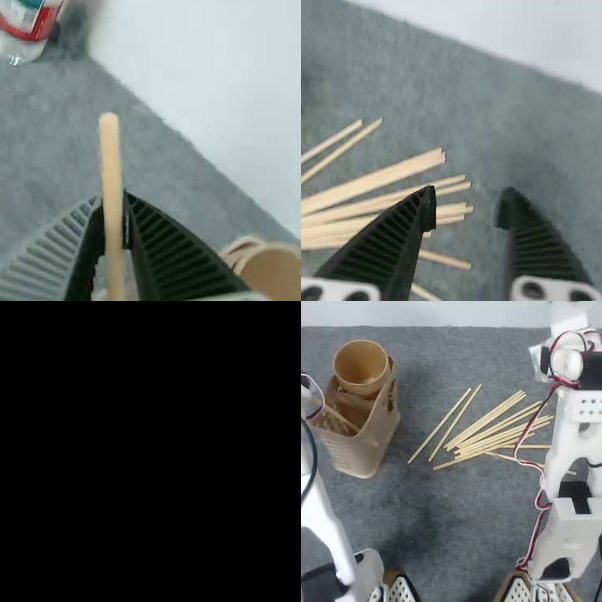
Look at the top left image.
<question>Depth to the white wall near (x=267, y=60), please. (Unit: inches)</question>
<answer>14.4 inches</answer>
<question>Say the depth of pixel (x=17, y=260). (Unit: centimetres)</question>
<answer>9.2 centimetres</answer>
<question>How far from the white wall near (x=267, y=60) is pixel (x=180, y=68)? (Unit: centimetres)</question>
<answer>9.0 centimetres</answer>
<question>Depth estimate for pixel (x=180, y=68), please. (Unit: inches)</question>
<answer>15.9 inches</answer>
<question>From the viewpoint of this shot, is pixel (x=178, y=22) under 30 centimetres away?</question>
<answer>No</answer>
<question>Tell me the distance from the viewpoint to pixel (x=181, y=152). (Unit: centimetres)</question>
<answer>43.0 centimetres</answer>
